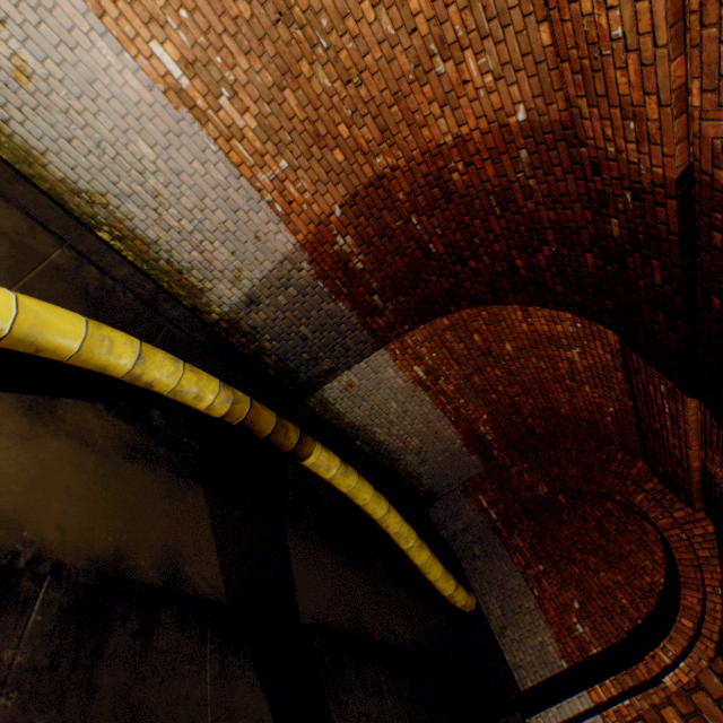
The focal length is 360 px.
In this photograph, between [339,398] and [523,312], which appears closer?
[523,312]

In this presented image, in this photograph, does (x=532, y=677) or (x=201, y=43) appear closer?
(x=201, y=43)

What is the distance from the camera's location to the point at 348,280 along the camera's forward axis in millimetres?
5008

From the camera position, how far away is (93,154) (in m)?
3.61

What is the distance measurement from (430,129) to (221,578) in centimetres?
487

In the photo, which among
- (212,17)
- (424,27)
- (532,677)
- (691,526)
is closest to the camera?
(424,27)

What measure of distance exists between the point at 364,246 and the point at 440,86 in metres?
1.89

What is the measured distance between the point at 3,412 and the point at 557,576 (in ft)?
28.7

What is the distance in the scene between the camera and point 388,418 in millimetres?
6773

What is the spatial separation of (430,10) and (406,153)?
117cm

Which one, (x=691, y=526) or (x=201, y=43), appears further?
(x=691, y=526)

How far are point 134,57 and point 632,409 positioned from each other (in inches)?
297

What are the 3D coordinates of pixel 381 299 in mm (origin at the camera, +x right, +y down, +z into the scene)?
(289, -901, 5289)

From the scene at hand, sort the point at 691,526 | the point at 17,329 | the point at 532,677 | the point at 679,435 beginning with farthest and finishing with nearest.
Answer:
the point at 532,677
the point at 691,526
the point at 679,435
the point at 17,329

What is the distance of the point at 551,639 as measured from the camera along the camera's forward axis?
6586 mm

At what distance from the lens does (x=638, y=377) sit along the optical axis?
4555 millimetres

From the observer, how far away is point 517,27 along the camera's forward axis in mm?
2654

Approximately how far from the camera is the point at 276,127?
3.80m

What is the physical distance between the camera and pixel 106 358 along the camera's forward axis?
10.2 ft

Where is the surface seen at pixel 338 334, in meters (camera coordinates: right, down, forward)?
(-0.35, -0.40, 5.48)

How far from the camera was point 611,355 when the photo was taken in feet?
16.1

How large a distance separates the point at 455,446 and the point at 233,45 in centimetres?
725

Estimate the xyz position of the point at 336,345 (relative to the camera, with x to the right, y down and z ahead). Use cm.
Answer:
(-39, -25, 558)
